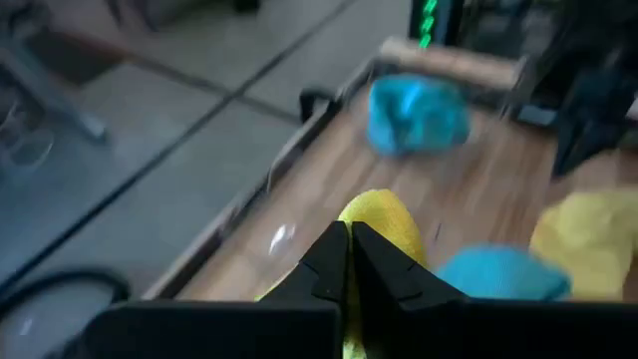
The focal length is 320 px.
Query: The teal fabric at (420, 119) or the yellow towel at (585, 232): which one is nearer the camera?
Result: Pretty sure it's the yellow towel.
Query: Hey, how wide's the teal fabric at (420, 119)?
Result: Probably around 17.4 centimetres.
